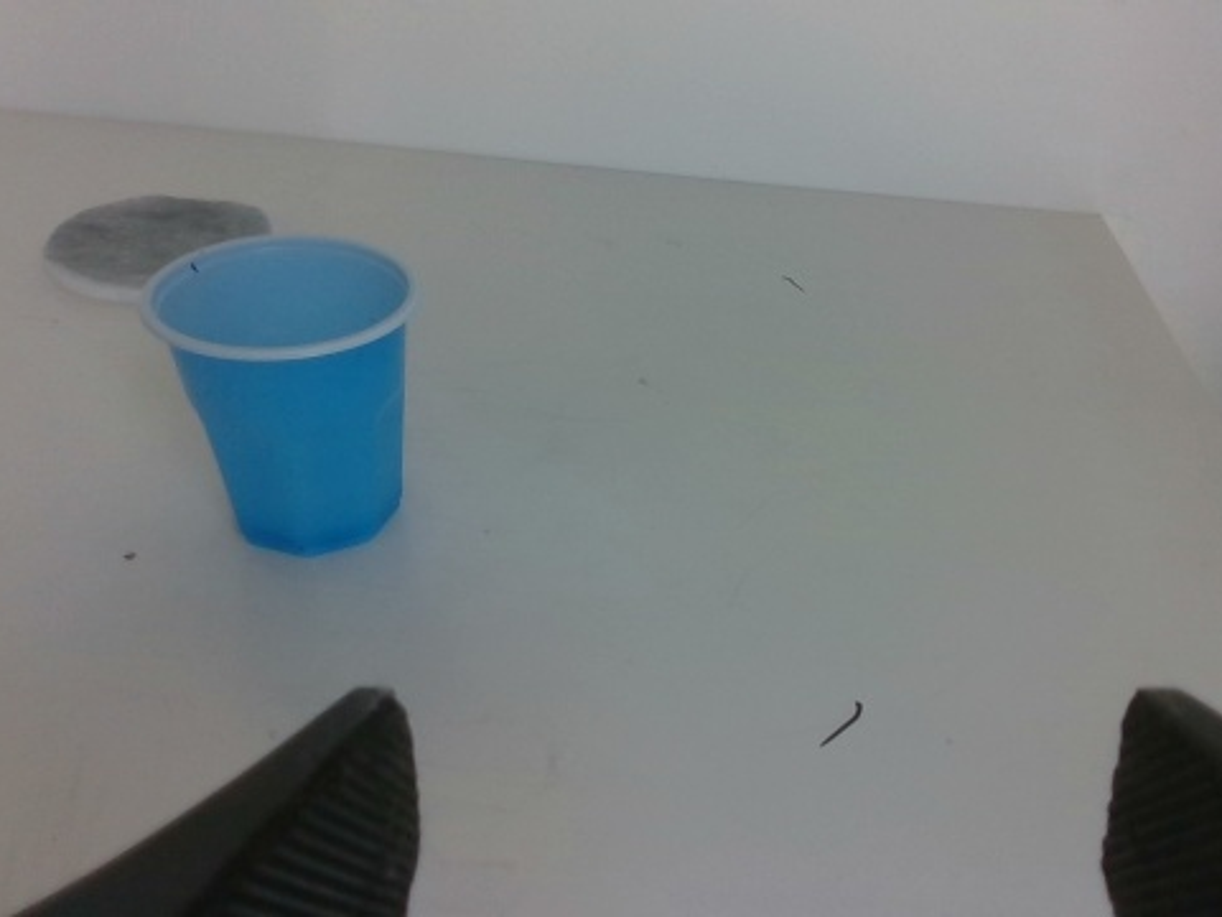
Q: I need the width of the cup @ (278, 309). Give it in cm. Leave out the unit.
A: 6
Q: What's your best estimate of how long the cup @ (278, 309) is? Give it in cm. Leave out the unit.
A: 9
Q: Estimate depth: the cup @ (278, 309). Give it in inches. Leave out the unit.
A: 14
